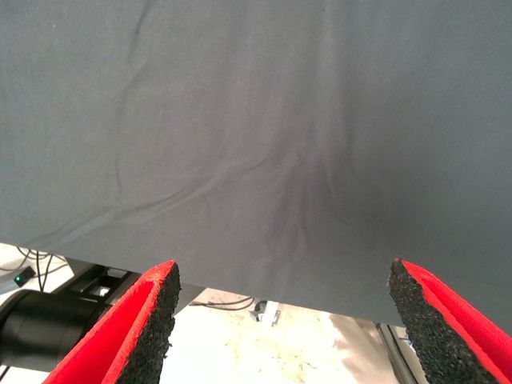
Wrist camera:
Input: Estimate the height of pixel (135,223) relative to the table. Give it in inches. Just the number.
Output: 0.0
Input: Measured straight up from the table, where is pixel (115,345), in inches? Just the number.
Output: 7.7
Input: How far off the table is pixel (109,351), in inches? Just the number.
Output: 7.7
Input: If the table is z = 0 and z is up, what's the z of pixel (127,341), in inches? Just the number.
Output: 7.7
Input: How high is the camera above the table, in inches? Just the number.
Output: 9.6
